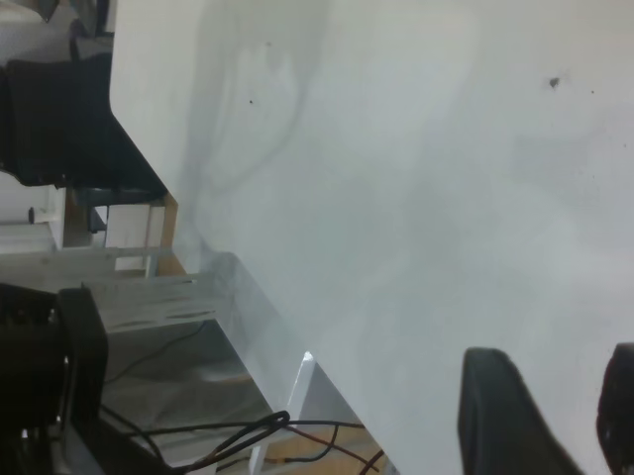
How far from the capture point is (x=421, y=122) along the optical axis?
337 mm

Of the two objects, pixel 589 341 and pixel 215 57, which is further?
pixel 215 57

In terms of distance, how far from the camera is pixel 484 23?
0.30 metres

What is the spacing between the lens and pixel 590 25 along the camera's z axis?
25.2 centimetres

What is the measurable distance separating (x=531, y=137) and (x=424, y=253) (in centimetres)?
9.0

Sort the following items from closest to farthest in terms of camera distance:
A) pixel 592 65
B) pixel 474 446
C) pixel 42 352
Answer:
pixel 474 446, pixel 592 65, pixel 42 352

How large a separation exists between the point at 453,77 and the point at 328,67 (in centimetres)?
11.6

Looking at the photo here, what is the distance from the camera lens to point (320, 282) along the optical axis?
0.43m

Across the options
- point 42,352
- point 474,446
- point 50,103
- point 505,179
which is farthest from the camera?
point 50,103

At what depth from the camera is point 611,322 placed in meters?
0.25

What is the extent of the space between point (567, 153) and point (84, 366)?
0.40 metres

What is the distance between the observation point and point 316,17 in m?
0.42

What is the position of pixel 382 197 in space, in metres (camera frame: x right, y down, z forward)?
(0.044, -0.028, 0.367)

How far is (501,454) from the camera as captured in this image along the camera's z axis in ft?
0.28

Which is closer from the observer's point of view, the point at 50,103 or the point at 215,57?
the point at 215,57

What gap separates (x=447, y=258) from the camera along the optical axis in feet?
1.07

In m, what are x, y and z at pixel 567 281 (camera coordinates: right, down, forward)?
(0.112, 0.017, 0.267)

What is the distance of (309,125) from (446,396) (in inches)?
8.24

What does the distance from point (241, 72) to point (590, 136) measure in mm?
329

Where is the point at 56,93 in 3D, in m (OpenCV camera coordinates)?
(-0.598, -0.351, 1.428)

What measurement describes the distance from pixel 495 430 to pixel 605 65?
0.21 metres

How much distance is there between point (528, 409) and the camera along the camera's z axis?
0.325 ft

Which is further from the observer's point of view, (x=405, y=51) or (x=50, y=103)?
(x=50, y=103)
